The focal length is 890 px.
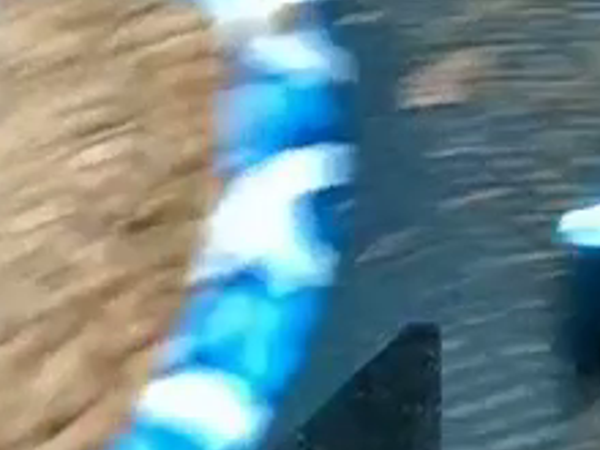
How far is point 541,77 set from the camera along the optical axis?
16.9 cm

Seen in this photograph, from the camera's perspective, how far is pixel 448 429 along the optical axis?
0.155m

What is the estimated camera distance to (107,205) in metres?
0.181

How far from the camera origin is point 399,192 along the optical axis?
0.578 ft

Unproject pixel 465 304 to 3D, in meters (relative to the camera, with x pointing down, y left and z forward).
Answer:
(0.015, -0.031, 0.162)

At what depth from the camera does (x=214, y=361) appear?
5.32 inches

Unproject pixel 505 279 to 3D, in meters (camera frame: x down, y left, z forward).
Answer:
(0.010, -0.038, 0.159)

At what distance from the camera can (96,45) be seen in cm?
19.5

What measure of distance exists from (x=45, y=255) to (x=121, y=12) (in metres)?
0.055

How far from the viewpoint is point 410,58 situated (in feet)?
0.607

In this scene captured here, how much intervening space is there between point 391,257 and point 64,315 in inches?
2.53

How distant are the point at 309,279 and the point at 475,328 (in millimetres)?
39

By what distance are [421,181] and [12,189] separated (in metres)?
0.082

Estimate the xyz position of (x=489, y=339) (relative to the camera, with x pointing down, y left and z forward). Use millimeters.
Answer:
(21, -34, 157)

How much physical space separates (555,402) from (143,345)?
7.7cm

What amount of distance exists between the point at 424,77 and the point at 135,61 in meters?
0.060

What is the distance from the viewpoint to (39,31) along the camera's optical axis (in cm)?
20.3

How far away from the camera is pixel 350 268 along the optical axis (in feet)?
0.578
